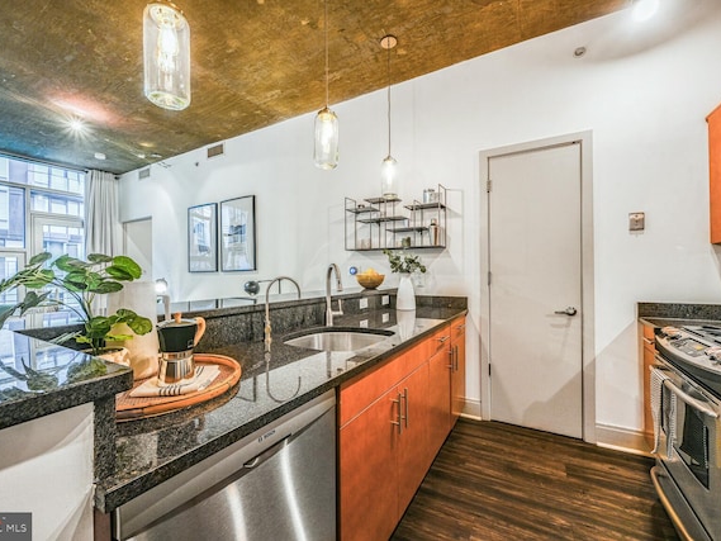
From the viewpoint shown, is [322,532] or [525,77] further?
[525,77]

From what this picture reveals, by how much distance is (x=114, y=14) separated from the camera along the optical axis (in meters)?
2.25

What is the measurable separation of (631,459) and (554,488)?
0.70 metres

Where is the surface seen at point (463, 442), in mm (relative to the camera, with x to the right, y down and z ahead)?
(709, 1196, 2388)

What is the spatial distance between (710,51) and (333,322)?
2.82m

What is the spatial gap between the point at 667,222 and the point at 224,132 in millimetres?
4454

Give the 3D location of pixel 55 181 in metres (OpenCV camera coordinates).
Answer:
(-4.89, -1.42, 5.29)

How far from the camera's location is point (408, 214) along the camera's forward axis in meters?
3.12

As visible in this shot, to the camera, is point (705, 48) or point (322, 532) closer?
point (322, 532)

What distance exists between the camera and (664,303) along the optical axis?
2.20 meters

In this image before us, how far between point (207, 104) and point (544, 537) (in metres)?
4.31

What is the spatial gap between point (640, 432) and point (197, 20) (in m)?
4.04

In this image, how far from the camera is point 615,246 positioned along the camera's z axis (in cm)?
236

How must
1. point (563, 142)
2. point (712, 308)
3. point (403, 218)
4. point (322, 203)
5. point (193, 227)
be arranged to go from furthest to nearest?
point (193, 227) → point (322, 203) → point (403, 218) → point (563, 142) → point (712, 308)

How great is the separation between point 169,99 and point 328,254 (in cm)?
247

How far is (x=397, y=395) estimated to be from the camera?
1516mm

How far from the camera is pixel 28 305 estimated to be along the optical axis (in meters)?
0.75

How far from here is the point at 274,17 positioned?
2310 millimetres

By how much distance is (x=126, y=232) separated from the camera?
19.4 ft

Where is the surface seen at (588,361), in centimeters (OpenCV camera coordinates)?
(158, 64, 243)

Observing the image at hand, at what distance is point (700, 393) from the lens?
4.53ft

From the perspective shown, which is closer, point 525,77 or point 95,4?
point 95,4

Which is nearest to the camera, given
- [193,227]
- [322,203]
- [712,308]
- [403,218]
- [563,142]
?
[712,308]
